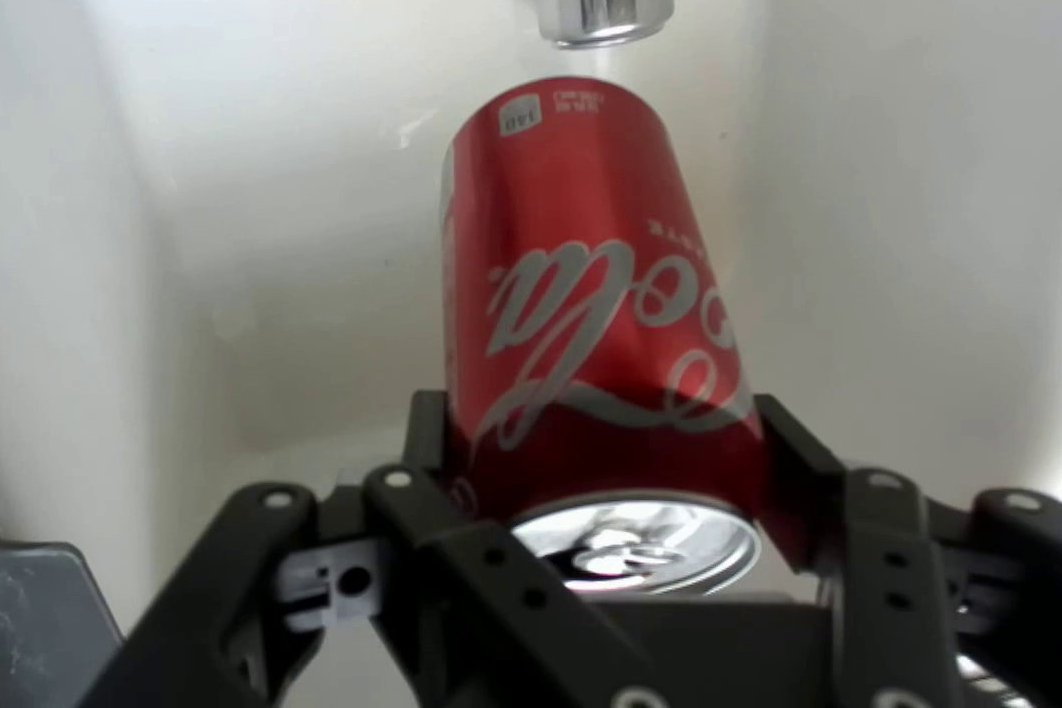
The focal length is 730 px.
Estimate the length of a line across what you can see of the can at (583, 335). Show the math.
Real size ~ 5.8 cm
Endpoints: (446, 337), (732, 333)
Size in the image = sqrt((732 - 446)**2 + (337 - 333)**2) = 286 px
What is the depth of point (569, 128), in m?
0.168
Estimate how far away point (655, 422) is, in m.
0.129
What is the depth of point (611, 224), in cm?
15.1
